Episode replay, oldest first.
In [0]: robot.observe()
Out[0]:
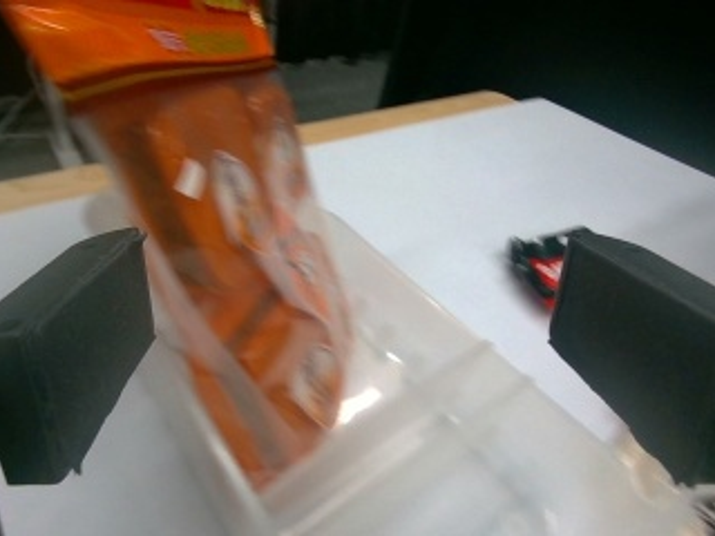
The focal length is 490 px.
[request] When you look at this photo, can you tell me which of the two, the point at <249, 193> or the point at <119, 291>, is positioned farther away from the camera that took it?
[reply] The point at <249, 193> is further away.
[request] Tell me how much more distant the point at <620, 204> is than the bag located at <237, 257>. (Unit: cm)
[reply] Just about 33.5 centimetres.
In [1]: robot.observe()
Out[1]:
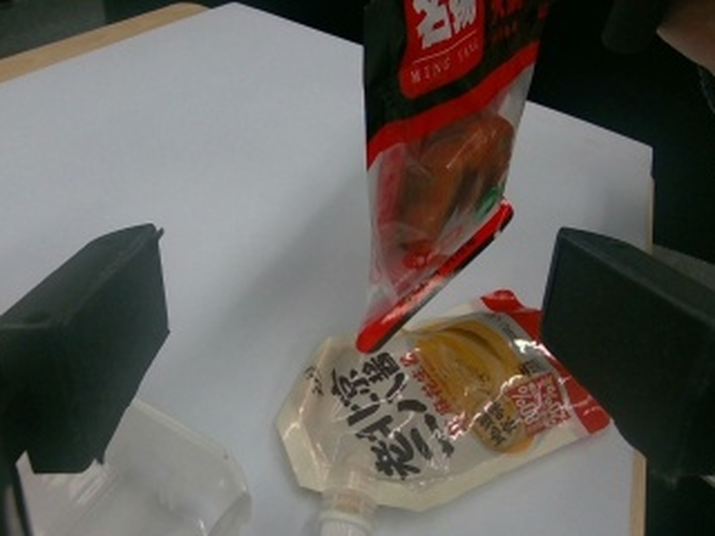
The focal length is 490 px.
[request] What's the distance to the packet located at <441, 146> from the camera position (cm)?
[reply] Somewhere near 15.3 centimetres.
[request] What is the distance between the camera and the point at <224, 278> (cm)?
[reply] Depth: 27.6 centimetres.
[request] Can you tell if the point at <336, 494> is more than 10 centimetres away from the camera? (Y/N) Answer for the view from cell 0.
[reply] Y.
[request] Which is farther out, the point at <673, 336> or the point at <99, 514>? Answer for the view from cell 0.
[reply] That's the point at <99, 514>.
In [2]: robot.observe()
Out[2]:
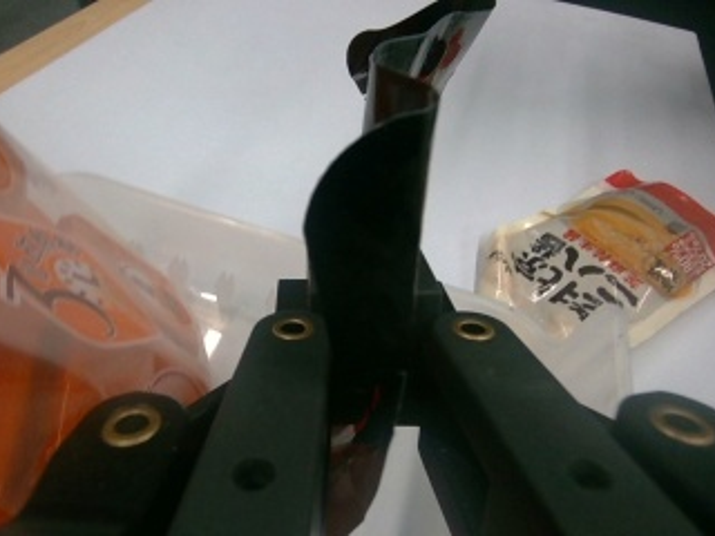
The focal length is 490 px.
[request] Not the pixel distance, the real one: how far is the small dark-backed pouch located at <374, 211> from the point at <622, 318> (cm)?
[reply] Best guess: 21.8 centimetres.
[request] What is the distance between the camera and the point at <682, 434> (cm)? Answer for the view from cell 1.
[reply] That's 7.2 centimetres.
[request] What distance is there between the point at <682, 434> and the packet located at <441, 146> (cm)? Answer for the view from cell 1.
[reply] Best guess: 10.4 centimetres.
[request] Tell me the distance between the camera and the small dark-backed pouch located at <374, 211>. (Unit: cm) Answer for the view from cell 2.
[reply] Maybe 7.2 centimetres.
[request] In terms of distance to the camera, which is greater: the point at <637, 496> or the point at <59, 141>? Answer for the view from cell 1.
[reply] The point at <59, 141> is the farther one.
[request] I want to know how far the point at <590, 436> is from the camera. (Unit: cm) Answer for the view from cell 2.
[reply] 5.7 centimetres or so.
